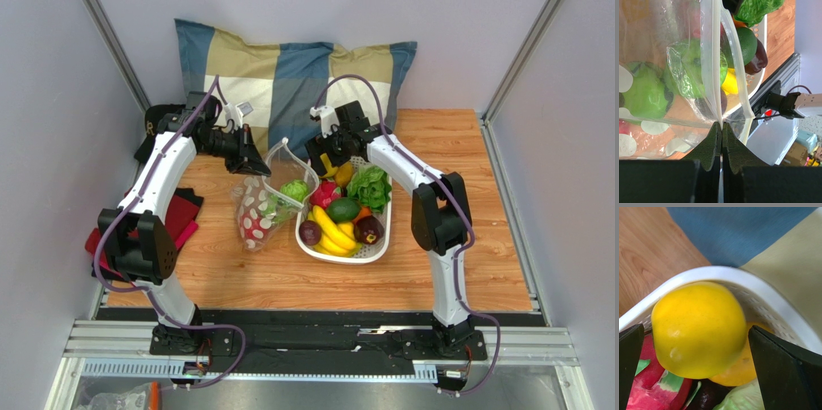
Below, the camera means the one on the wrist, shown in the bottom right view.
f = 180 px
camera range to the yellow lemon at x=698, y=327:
11.4 cm.
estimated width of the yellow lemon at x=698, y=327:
6.6 cm.
